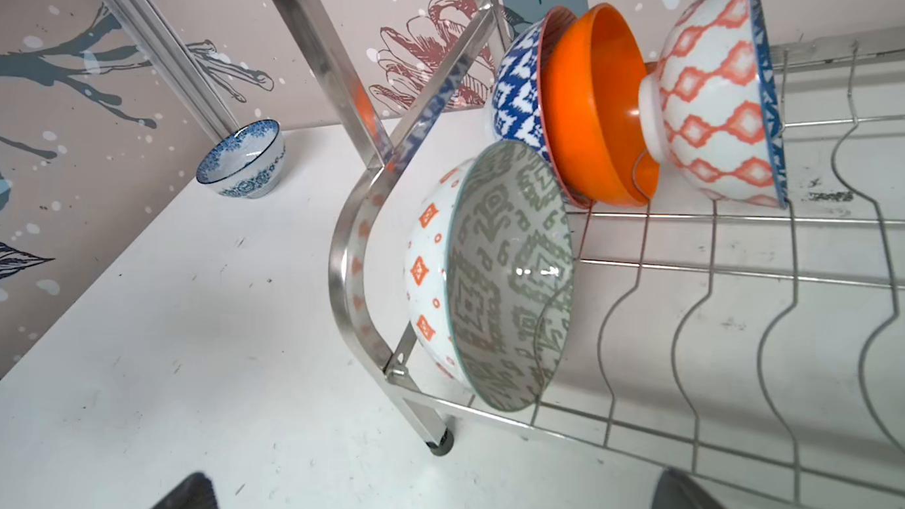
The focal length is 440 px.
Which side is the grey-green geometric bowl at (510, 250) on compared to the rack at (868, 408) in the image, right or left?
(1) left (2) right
(1)
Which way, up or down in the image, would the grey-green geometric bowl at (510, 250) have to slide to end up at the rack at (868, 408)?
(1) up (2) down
(2)
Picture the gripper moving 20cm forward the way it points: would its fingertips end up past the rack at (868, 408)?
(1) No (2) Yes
(2)
